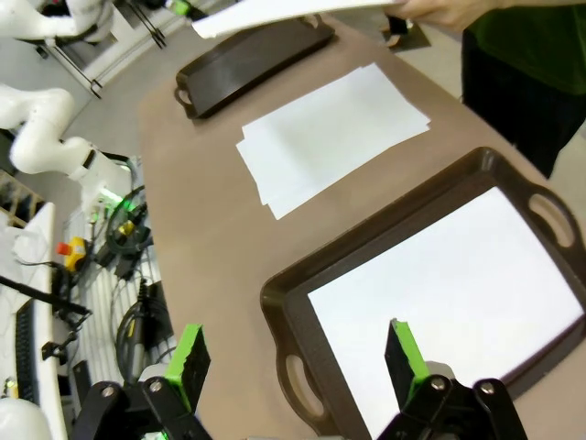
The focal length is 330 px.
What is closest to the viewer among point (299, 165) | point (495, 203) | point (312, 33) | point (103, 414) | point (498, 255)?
point (103, 414)

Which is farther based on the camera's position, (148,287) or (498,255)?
(148,287)

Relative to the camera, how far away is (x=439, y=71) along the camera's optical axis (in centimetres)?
165.5

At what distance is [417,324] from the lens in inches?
14.09

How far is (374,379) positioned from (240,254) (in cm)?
27.2

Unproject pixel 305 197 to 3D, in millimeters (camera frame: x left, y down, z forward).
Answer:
(-17, -49, 507)

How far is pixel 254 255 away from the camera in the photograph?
495 mm

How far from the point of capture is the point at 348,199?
1.567 feet

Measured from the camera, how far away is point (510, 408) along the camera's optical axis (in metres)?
0.071

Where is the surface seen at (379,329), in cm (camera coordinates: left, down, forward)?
(-10.1, 11.9, 37.4)

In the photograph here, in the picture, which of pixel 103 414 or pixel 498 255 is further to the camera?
pixel 498 255

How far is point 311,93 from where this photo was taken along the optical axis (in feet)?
2.015

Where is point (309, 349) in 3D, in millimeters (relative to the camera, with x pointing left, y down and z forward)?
(-18, 150, 394)

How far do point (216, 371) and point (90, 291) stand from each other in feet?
2.074

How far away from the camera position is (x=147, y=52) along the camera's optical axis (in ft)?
12.310

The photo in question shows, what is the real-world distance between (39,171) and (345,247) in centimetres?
79.3

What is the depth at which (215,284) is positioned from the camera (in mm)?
498

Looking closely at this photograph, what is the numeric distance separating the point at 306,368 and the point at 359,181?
0.275 m

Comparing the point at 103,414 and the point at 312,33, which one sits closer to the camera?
the point at 103,414

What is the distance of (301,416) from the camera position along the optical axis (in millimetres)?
331

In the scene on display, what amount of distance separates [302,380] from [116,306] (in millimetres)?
600

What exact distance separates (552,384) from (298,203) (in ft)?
1.432

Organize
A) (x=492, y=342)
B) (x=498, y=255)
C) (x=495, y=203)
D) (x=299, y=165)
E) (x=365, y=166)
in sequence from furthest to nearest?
(x=299, y=165)
(x=365, y=166)
(x=495, y=203)
(x=498, y=255)
(x=492, y=342)
